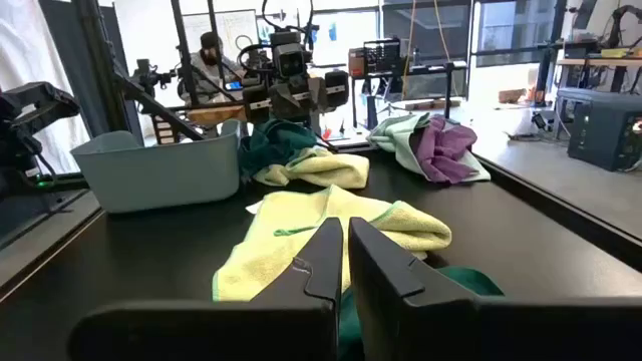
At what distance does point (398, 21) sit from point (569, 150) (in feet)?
8.024

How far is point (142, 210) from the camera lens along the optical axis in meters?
0.570

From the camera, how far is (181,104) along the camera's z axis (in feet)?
6.968

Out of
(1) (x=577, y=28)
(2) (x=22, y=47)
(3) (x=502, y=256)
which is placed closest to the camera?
(3) (x=502, y=256)

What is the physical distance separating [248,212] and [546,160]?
3271 mm

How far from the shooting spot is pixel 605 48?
2949 millimetres

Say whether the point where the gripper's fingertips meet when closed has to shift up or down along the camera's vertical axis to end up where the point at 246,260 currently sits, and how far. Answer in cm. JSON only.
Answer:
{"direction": "down", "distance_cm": 7.3}

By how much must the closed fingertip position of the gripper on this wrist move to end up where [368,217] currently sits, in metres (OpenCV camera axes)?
(0.053, 0.028, 0.314)

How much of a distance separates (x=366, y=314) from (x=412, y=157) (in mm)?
574

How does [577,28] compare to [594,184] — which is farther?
[577,28]

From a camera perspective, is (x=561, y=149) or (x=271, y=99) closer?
(x=271, y=99)

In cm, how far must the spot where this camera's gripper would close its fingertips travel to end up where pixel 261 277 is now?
27.3

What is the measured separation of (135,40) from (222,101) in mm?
2053

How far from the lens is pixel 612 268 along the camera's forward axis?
1.134ft

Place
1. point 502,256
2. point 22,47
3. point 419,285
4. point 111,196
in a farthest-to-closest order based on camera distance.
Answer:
point 22,47 > point 111,196 > point 502,256 > point 419,285

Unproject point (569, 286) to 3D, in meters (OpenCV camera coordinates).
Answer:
(0.251, 0.106, 0.324)

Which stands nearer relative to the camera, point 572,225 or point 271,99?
point 572,225

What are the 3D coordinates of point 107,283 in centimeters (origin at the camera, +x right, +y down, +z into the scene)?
(-25.4, 12.2, 38.8)

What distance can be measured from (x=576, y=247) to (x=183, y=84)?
210.9cm

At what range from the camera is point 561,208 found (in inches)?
17.91

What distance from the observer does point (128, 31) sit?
3.269m

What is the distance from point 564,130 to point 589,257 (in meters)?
3.819

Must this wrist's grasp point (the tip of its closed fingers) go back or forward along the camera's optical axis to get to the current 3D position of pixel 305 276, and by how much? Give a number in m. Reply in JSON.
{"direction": "back", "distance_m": 0.042}

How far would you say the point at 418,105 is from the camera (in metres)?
4.206

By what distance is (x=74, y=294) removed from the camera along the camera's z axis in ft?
1.221

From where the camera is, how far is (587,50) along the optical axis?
10.090 ft

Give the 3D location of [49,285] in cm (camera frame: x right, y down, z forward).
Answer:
(-32.9, 12.7, 39.3)
